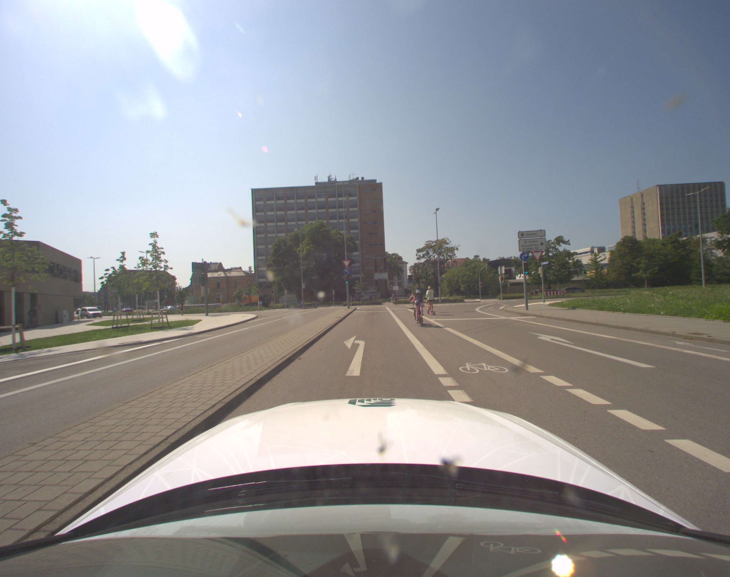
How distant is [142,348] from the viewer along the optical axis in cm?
1007

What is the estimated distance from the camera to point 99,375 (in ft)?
20.6

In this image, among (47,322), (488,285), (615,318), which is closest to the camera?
(615,318)

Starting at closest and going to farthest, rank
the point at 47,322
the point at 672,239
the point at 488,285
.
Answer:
the point at 47,322 → the point at 488,285 → the point at 672,239

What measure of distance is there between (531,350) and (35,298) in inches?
1475

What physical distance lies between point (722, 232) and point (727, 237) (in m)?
2.21

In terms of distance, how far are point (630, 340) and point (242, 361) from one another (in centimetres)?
1044

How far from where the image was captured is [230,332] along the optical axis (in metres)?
13.0

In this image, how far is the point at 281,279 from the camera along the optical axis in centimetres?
6652

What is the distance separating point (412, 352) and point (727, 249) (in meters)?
89.5

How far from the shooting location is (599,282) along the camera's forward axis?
57813mm

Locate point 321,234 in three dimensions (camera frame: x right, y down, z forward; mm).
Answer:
(-10090, -12176, 65339)

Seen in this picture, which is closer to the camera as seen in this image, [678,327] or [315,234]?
[678,327]

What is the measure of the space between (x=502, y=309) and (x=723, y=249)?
73.5 metres

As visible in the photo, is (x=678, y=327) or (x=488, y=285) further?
(x=488, y=285)

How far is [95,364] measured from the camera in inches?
307

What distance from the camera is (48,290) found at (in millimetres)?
27235

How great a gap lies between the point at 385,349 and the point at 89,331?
76.5 ft

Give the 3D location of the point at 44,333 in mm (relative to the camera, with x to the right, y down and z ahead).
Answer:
(-21650, 2988, 19454)

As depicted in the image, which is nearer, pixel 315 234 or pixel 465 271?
pixel 465 271

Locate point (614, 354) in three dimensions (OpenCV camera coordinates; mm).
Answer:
(5626, 1475, 6379)

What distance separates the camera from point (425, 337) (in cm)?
947

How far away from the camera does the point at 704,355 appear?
20.5ft
